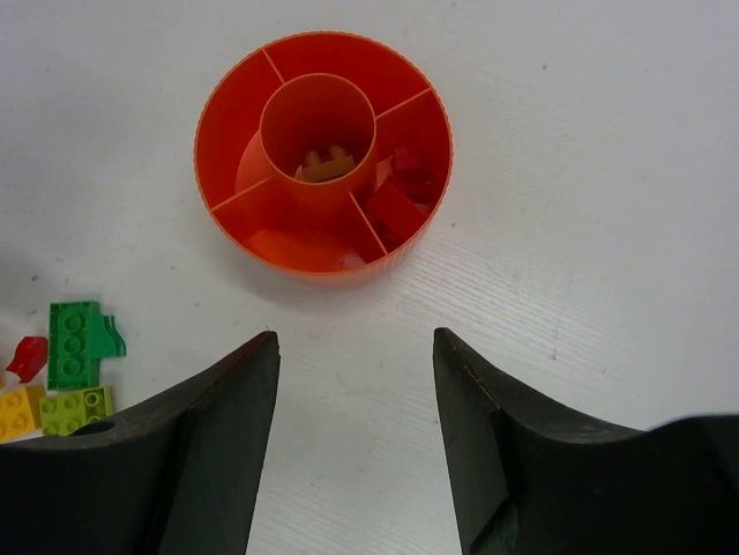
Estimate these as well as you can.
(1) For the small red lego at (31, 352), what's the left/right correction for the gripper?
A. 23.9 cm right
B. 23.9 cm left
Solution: B.
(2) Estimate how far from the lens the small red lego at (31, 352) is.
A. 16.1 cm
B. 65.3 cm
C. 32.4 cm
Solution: C.
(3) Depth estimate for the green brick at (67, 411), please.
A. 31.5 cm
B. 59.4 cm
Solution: A.
